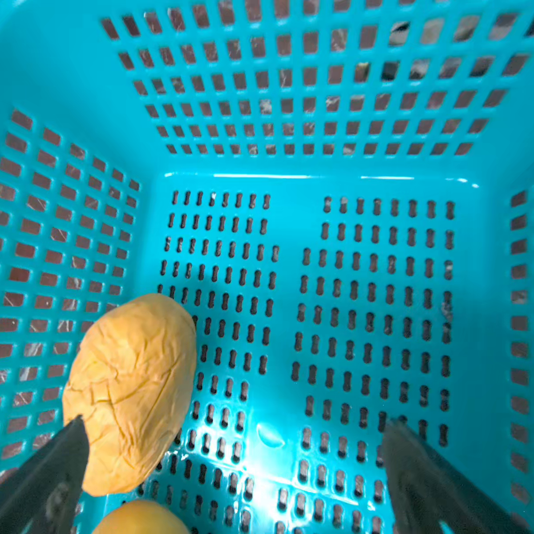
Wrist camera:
(1) Rotating the image by a half turn, which half holds the yellow potato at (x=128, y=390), right or left?
Solution: Right
(2) Which direction, left or right, do you sweep the yellow potato to get it farther from the gripper, as the camera sees it?
Solution: Left
